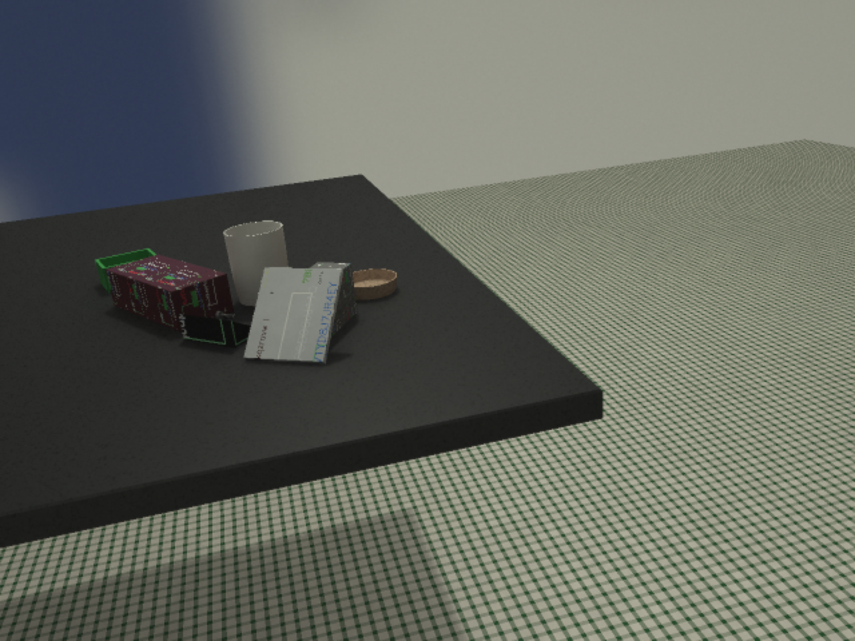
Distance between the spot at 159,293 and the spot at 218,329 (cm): 11.4
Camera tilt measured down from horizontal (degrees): 21
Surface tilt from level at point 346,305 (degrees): 90
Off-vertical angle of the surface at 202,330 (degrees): 0
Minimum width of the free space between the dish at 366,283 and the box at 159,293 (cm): 13.4
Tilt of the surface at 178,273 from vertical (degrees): 90
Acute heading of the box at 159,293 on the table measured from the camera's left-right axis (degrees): 44
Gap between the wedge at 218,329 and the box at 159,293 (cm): 1.3
